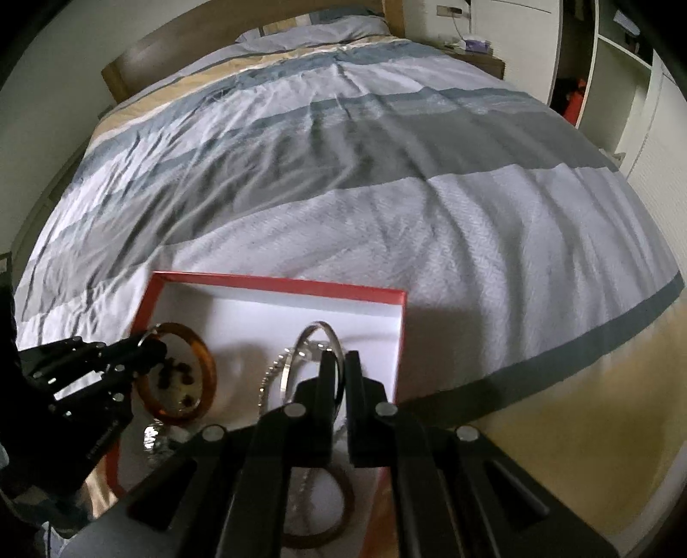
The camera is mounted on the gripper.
camera range to pixel x=296, y=317 (millimetres) = 182
distance from camera to pixel x=279, y=307 (millimetres) = 187
pixel x=527, y=122 distance from lens (millimetres) = 260
extra depth of pixel x=148, y=121 over pixel x=114, y=260 (millimetres) = 411
pixel x=398, y=308 observed depth (millimetres) = 154
pixel x=428, y=357 z distance from camera (millimetres) = 152
3D distance between pixel x=527, y=122 and pixel x=296, y=317 (millimetres) = 422
